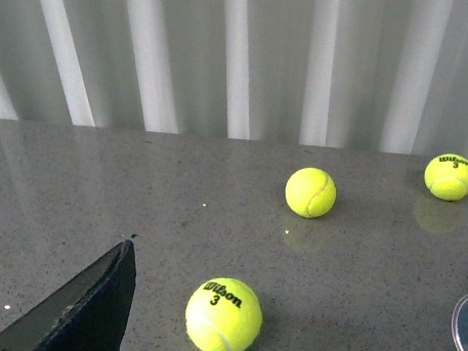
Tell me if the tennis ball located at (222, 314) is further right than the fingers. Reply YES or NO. NO
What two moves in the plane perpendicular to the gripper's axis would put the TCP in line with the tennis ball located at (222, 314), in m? left by 0.042 m, down by 0.209 m
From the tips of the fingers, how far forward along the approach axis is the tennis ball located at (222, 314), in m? 0.164 m
